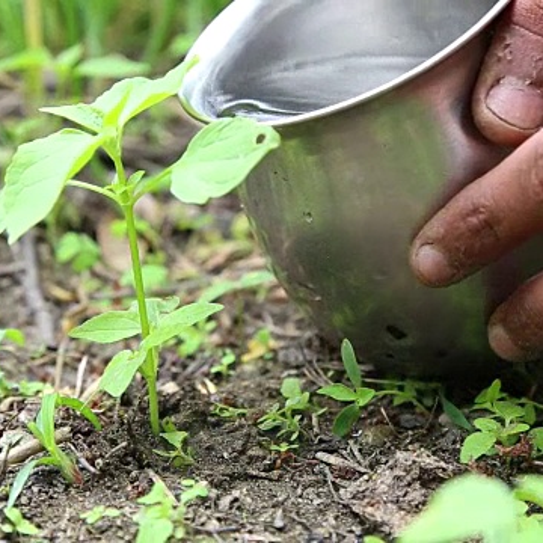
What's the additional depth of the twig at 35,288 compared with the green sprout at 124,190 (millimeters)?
152 mm

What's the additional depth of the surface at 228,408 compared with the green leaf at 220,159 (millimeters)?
68 mm

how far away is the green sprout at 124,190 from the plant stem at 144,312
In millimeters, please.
29 mm

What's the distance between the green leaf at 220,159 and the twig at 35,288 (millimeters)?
181 mm

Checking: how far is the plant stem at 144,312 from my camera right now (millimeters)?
395 mm

